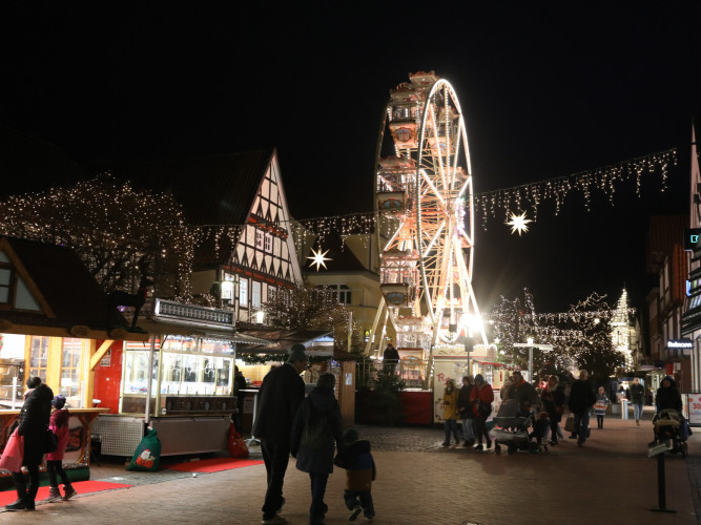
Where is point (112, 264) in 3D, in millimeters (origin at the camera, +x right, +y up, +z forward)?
(-9246, -61, 32767)

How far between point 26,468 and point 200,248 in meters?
33.0

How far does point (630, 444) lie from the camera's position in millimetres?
20612

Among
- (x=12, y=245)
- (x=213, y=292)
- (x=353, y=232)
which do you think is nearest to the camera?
(x=12, y=245)

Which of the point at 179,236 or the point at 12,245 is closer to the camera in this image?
the point at 12,245

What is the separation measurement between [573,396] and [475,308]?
18.4 metres

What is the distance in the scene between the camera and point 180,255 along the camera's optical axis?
101 ft

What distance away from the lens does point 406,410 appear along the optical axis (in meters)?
29.0

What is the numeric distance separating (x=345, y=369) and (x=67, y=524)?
18.7 m

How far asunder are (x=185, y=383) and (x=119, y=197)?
582 inches

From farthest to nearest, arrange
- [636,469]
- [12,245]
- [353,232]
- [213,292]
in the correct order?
1. [353,232]
2. [213,292]
3. [636,469]
4. [12,245]

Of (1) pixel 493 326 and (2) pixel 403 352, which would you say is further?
(1) pixel 493 326

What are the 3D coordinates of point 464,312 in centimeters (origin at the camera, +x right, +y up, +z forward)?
(518, -228, 3840)

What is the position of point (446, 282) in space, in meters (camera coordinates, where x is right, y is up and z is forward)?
(4.49, -0.96, 39.46)

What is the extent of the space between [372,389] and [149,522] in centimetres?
2057

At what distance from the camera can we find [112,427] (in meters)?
15.1

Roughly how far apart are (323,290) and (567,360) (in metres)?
33.9

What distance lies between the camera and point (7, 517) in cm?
959

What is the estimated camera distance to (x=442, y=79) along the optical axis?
3793 cm

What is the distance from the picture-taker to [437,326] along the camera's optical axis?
3871 centimetres

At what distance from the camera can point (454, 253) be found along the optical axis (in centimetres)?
3965

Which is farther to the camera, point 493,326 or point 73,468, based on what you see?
point 493,326

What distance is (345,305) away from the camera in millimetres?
57782
